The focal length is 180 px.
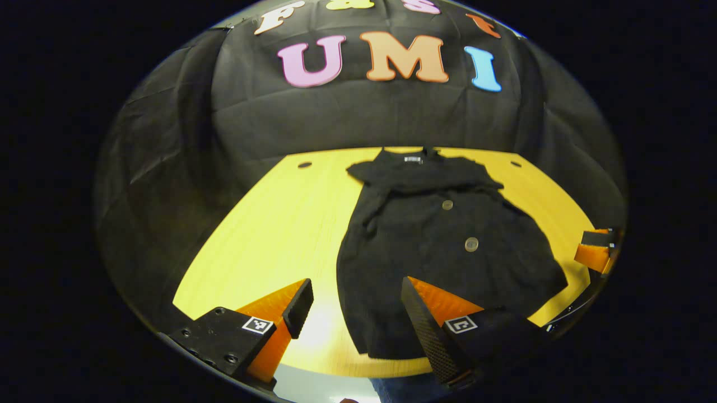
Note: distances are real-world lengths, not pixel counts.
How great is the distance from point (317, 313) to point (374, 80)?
798mm

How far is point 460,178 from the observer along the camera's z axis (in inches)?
12.98

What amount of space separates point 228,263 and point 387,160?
50.5 cm

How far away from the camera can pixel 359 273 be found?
0.208m

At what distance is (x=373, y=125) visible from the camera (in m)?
0.657

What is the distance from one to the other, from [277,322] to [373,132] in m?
0.737

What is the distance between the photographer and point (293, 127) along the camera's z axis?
2.179ft

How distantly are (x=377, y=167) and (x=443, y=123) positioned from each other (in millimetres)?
466

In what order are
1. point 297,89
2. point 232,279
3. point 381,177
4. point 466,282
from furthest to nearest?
point 297,89 > point 381,177 > point 232,279 > point 466,282

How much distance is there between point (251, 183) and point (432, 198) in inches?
34.30

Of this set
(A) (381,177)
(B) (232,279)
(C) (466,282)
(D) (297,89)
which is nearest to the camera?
(C) (466,282)

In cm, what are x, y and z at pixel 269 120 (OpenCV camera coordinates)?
(-40.1, -42.4, 63.5)

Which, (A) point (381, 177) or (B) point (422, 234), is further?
(A) point (381, 177)

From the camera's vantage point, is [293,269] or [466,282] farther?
[293,269]

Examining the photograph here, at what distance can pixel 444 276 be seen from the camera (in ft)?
0.613

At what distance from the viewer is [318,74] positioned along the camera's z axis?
0.526 meters

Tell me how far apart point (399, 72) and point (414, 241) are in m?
0.707

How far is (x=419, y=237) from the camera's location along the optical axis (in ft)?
0.809

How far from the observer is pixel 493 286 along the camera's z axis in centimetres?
15.3

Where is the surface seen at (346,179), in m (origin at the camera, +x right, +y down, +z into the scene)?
(-0.032, -0.068, 0.438)

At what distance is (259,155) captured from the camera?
28.59 inches

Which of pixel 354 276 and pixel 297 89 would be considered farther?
pixel 297 89

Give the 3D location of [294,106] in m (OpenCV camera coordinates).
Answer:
(-0.274, -0.470, 0.609)
